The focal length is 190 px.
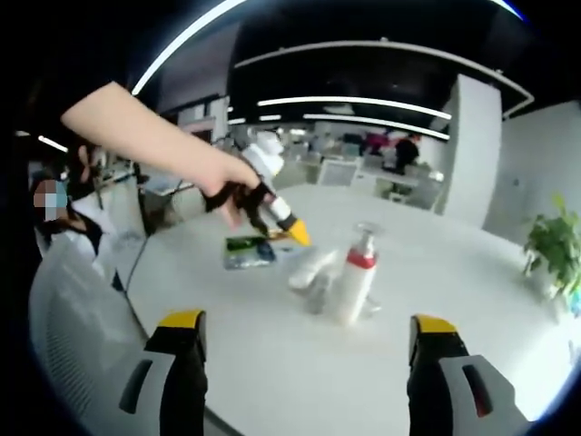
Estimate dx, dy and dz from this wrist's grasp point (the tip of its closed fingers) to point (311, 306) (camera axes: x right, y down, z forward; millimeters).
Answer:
(6, 83, 190)

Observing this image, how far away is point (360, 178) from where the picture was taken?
92.30 inches

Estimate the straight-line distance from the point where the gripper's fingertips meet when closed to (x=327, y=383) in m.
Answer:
0.158

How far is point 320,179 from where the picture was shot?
1898 mm

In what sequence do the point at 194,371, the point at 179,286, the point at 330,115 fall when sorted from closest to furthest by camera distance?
the point at 194,371 → the point at 179,286 → the point at 330,115

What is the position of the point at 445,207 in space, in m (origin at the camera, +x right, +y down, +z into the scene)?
(2.073, -0.288, 2.213)

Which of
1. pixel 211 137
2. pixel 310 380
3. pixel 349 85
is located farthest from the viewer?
pixel 349 85

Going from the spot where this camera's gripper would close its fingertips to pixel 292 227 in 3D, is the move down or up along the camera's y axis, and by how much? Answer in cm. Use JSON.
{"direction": "up", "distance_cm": 5.5}

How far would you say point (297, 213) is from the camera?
744 mm

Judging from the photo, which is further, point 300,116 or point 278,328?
point 300,116

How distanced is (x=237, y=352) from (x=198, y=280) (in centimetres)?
19.0

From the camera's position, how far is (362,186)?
236.6 centimetres

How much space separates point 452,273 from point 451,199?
2487 millimetres

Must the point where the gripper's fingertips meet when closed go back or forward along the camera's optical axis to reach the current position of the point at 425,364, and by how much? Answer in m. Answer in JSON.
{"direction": "back", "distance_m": 0.075}

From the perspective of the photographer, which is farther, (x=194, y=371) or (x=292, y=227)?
(x=292, y=227)

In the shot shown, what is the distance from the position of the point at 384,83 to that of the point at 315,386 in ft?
15.166

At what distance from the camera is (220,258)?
428 mm

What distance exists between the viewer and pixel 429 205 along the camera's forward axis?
172.6 centimetres

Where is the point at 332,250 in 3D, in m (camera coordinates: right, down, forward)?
(0.081, 0.059, 0.494)

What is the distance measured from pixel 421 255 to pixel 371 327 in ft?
1.116

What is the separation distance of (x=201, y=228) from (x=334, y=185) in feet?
5.424

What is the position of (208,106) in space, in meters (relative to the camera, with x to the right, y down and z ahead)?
(-0.431, -0.558, 0.685)

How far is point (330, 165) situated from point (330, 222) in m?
1.292

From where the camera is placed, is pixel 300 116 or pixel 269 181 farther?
pixel 300 116

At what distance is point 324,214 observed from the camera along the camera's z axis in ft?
2.461

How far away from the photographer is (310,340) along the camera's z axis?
253 millimetres

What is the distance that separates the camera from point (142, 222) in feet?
4.186
